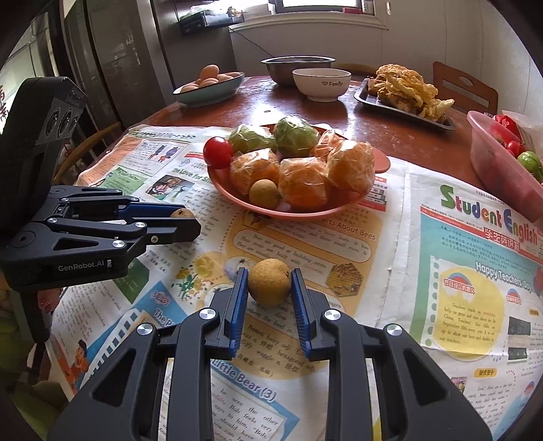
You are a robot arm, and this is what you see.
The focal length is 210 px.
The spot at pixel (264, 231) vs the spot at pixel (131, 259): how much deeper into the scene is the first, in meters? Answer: 0.063 m.
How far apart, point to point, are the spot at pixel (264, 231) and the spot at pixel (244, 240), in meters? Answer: 0.017 m.
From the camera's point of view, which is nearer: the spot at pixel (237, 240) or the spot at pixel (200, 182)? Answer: The spot at pixel (237, 240).
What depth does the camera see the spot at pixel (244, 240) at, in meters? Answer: 0.157 m.
